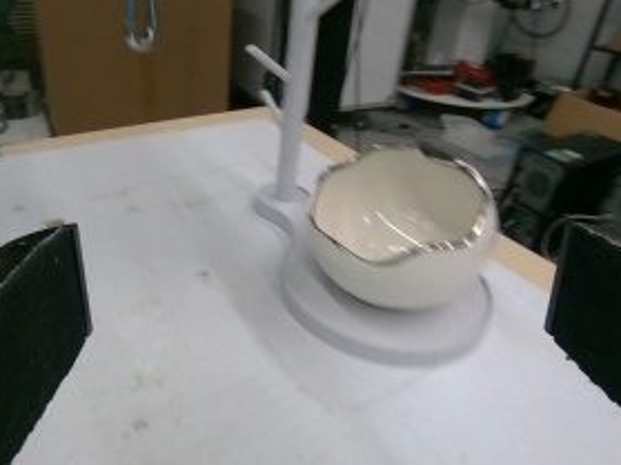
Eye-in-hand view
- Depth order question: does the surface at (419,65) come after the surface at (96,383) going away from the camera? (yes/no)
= Yes
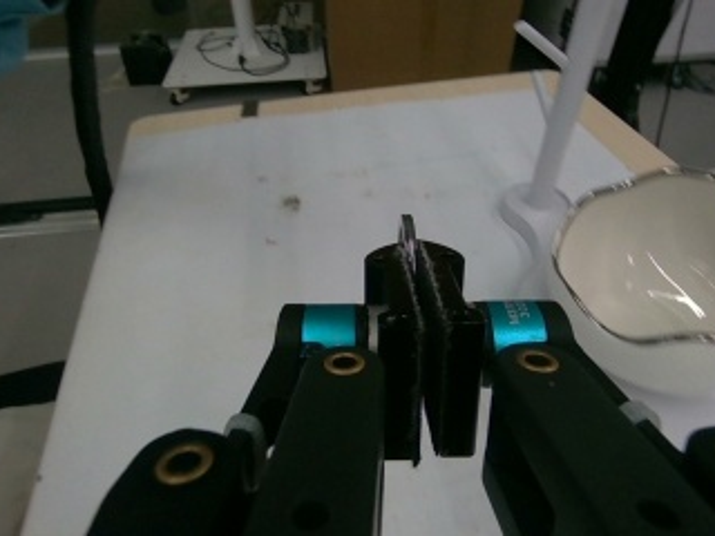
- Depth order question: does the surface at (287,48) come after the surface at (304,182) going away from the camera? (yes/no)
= Yes
